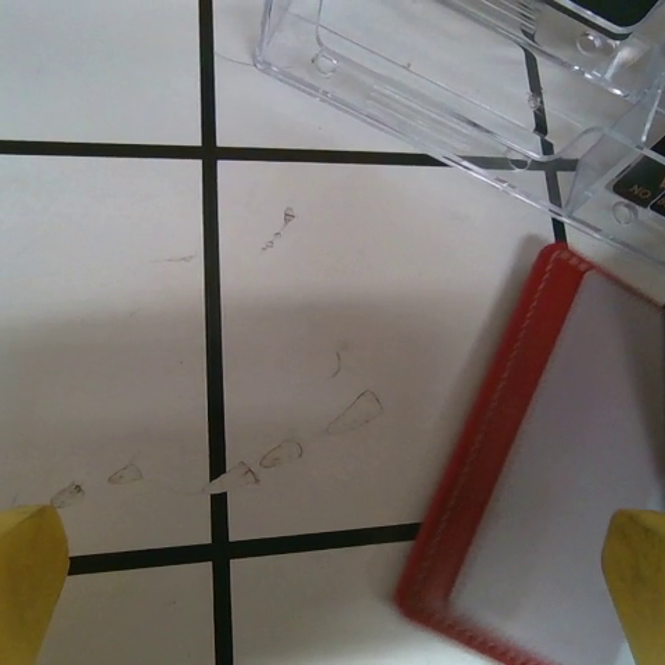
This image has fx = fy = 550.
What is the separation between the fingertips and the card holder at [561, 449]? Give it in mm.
80 mm.
